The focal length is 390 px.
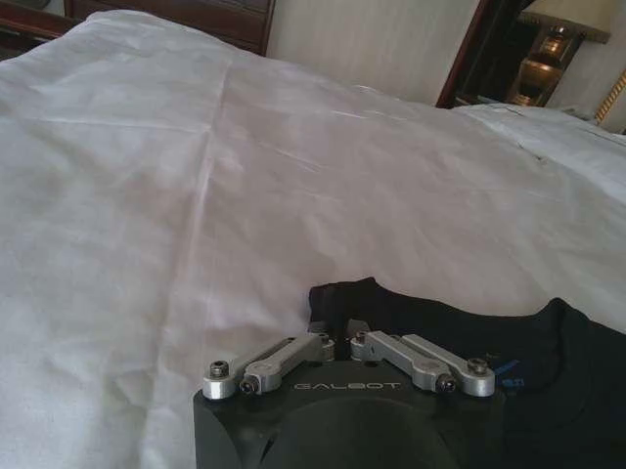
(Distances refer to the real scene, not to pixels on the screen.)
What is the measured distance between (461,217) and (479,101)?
1831 mm

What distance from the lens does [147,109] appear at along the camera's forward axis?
1.528ft

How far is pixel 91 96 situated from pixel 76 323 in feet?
1.307

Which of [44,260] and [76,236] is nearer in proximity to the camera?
[44,260]

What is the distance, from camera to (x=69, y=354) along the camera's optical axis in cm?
16.9

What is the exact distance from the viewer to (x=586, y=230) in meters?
0.550

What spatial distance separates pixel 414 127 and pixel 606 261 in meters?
0.452

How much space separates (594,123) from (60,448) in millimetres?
2285

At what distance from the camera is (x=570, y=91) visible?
209.5 cm

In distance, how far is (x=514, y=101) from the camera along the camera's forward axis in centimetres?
214.0

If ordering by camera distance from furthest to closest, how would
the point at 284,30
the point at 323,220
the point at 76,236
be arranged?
1. the point at 284,30
2. the point at 323,220
3. the point at 76,236

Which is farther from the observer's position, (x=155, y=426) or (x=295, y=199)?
(x=295, y=199)

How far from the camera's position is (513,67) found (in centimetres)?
300.4

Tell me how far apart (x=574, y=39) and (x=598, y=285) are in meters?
2.181

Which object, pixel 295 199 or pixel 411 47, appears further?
pixel 411 47

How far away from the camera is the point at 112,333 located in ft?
0.599

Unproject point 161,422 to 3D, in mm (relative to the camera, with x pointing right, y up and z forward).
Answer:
(-63, -75, 158)

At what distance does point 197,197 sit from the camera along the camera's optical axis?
314 mm

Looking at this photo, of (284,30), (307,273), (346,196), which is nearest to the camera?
(307,273)

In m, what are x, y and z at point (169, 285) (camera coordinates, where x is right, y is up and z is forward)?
(-0.082, -0.026, 0.218)

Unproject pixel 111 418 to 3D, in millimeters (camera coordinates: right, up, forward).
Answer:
(-81, -72, 153)

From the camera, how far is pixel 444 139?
77.7 centimetres

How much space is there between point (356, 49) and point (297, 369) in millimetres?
3276
